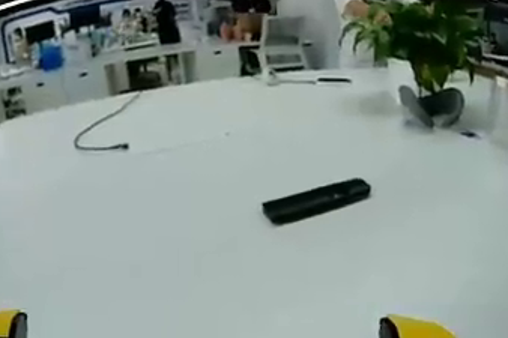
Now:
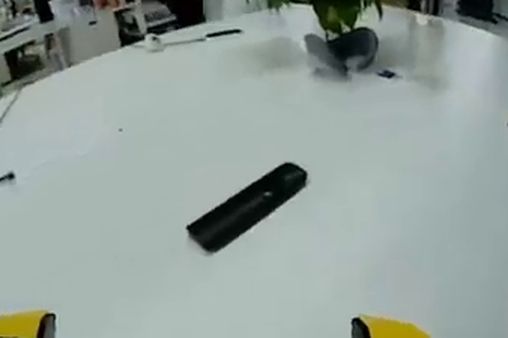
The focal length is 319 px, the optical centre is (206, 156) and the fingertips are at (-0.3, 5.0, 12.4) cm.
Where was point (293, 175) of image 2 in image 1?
[359, 188]
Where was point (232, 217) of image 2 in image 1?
[300, 206]
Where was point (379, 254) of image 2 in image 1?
[417, 262]
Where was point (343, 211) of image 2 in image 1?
[395, 223]
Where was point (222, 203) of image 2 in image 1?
[295, 194]
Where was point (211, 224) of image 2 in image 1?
[281, 207]
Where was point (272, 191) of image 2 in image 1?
[340, 195]
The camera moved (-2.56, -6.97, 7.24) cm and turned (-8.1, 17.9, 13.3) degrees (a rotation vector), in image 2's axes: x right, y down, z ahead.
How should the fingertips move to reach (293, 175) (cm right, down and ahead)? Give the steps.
In image 1: (359, 188)
Lens distortion: noticeable, but triangulation still works here
Corrected for the turn = (359, 188) rotated by (8.1, -17.9, -13.3) degrees = (248, 120)
Disparity in y = 120 - 175 = -55 px
Pixels from centre = 120 - 156 = -36 px
Depth = (focal length * move down - pixels from centre * move ahead) / disparity = (319 * (-6.97) - (-36) * 7.24) / (-55) = (-2223.43 - (-260.64)) / (-55) = -1962.79 / (-55) = 35.7 cm
Right of the camera: about 10.0 cm
Down from the camera: about 2.1 cm
From the fingertips = (right, down, depth) - fingertips = (10.0, 2.1, 35.7) - (-0.3, 5.0, 12.4) = (10.3, -2.9, 23.3) cm
Between the fingers? no
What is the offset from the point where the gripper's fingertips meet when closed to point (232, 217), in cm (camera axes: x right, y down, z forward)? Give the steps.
In image 1: (300, 206)
Lens distortion: small
Corrected for the turn = (300, 206) rotated by (8.1, -17.9, -13.3) degrees = (201, 149)
Disparity in y = 149 - 217 = -68 px
Pixels from centre = 149 - 156 = -7 px
Depth = (focal length * move down - pixels from centre * move ahead) / disparity = (319 * (-6.97) - (-7) * 7.24) / (-68) = (-2223.43 - (-50.68)) / (-68) = -2172.75 / (-68) = 32.0 cm
Right of the camera = (x - centre x) * depth / focal length = (232 - 206) * 32.0 / 319 = 2.6 cm
Down from the camera = (y - centre y) * depth / focal length = (217 - 156) * 32.0 / 319 = 6.1 cm
From the fingertips = (right, down, depth) - fingertips = (2.6, 6.1, 32.0) - (-0.3, 5.0, 12.4) = (2.9, 1.1, 19.6) cm
Between the fingers? no
